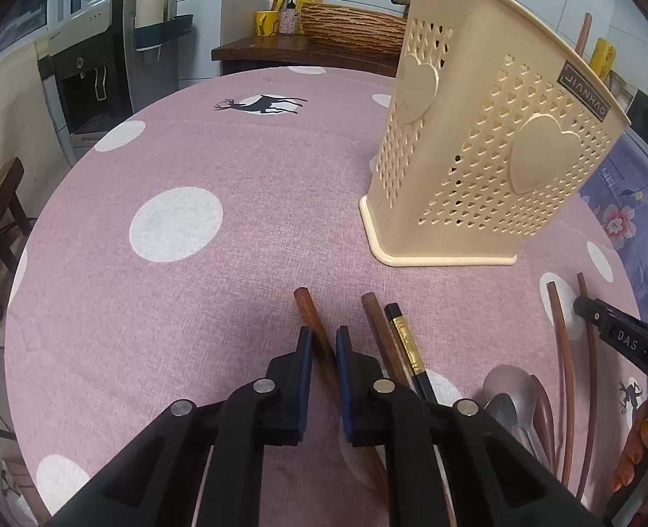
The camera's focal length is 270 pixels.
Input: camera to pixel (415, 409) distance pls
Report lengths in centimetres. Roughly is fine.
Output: 6 centimetres.
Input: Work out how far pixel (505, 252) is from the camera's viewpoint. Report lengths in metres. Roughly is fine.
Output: 0.17 metres.
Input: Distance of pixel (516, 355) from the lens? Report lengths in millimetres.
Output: 138 millimetres.
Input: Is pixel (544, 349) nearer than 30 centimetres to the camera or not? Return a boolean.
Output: True
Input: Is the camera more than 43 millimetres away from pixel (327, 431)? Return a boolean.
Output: True
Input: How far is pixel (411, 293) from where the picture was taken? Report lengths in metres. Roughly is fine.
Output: 0.16 metres.
